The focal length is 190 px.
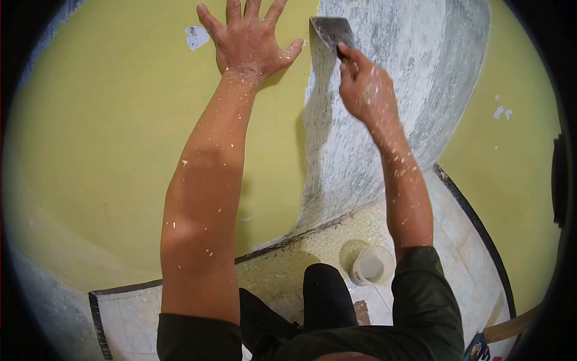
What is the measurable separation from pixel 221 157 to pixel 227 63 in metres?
0.153

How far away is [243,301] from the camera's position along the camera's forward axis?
2.644 feet

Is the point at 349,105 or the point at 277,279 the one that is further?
the point at 277,279

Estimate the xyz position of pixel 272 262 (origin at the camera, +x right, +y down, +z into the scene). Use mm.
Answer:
(-64, 435, 924)

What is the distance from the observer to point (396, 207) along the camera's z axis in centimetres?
24.3

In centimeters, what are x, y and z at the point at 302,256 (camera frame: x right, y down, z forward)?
(9.8, 41.2, 94.6)

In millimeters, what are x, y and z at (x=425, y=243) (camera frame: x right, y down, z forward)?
(230, 102, 223)

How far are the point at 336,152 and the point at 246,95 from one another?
1.269 ft

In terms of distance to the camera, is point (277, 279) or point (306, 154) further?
point (277, 279)

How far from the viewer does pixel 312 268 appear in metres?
0.691

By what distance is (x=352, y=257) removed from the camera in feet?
3.045

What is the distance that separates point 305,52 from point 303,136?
20.5 centimetres

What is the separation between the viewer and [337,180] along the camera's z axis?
67.0cm

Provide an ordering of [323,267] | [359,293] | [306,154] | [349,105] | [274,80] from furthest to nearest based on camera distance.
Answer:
[359,293], [323,267], [306,154], [274,80], [349,105]

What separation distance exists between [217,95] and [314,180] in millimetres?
446

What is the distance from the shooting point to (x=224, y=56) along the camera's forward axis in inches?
8.27

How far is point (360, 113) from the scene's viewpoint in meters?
0.216

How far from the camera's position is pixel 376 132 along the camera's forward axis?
0.694 feet

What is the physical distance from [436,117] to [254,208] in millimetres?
994

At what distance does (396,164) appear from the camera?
21.5cm

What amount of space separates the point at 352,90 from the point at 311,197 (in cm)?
50.2

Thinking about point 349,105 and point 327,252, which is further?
point 327,252

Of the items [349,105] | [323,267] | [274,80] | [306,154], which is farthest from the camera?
[323,267]
